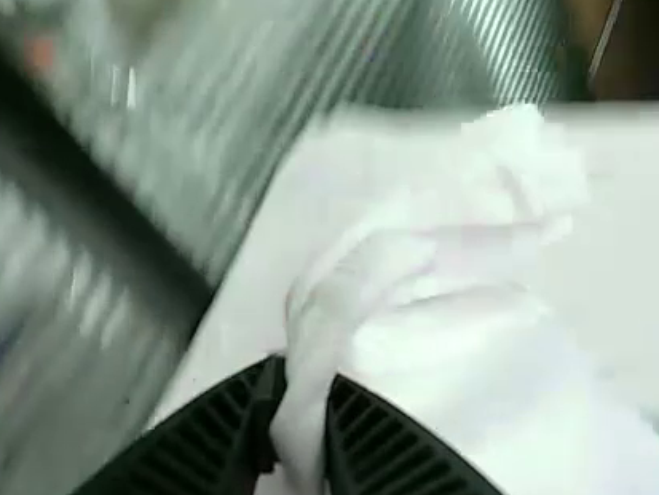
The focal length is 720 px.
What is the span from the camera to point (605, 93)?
4.084 ft

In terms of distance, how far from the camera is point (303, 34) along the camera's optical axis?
0.724 m

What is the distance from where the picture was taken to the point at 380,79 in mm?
805

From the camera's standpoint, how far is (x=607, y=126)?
52.7cm

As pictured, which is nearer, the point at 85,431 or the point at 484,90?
the point at 85,431

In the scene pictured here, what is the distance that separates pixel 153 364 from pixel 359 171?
0.834 ft

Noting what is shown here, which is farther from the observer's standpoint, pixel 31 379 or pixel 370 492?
pixel 31 379

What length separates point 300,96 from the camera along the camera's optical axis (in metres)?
0.727

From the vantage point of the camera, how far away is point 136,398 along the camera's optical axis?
2.151 ft

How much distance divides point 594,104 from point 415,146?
727mm

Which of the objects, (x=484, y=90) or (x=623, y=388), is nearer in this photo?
(x=623, y=388)

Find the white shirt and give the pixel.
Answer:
[461,326]

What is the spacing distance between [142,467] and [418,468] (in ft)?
0.126

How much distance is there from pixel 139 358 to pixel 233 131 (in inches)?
8.89

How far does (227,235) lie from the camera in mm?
678

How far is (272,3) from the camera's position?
27.27 inches

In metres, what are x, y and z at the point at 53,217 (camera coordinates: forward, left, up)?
(0.563, 0.214, 0.023)

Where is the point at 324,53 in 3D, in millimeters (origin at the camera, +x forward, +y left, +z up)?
(743, 5, 197)
